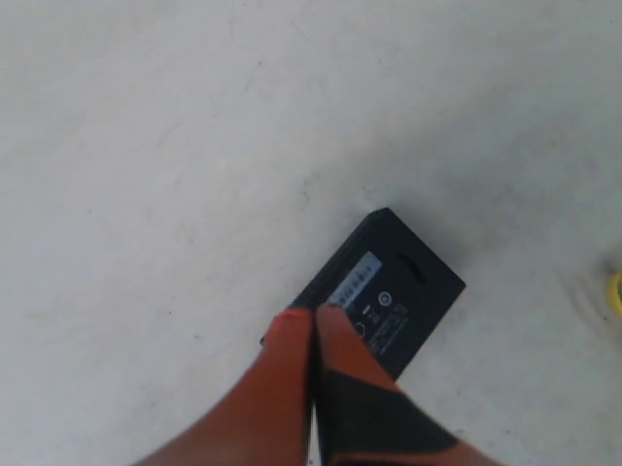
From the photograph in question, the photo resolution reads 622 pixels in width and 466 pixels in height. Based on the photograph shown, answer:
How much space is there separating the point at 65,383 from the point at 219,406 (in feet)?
0.53

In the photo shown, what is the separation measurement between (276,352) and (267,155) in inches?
5.91

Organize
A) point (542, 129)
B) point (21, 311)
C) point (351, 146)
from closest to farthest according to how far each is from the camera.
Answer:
point (21, 311), point (351, 146), point (542, 129)

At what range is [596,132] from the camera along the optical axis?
280 mm

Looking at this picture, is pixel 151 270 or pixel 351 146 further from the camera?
pixel 351 146

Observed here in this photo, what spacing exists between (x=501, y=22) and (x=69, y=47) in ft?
0.76

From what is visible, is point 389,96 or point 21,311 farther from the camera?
point 389,96

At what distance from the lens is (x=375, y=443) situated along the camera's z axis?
63 millimetres

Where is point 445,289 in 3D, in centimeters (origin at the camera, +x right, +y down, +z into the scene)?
(6.2, 3.5, 21.8)

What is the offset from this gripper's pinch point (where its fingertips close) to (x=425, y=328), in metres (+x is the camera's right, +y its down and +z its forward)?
(0.050, 0.020, 0.093)

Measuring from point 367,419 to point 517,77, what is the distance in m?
0.25

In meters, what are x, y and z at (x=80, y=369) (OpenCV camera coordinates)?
(-0.096, 0.066, 0.203)

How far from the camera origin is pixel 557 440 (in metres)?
0.25

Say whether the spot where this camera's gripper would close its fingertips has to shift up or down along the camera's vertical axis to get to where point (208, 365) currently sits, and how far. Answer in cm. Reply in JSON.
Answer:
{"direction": "down", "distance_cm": 3.7}

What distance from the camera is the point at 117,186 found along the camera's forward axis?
216mm

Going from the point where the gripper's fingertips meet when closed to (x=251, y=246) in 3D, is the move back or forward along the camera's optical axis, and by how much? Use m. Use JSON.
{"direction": "forward", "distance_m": 0.104}

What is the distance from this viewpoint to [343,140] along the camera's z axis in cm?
24.0

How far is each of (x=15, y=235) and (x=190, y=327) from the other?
0.273 feet

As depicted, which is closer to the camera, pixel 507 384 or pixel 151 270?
pixel 151 270

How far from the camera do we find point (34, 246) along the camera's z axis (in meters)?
0.20

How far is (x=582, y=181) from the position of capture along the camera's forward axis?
27.1 centimetres

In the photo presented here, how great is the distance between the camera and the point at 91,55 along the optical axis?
222mm

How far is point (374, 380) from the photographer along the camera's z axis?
0.08 meters

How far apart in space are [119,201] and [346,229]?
0.347 feet

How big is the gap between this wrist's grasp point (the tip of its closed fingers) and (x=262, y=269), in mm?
108

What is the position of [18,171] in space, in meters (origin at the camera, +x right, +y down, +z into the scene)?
(-0.125, -0.017, 0.208)

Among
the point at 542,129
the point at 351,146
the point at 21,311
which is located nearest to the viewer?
the point at 21,311
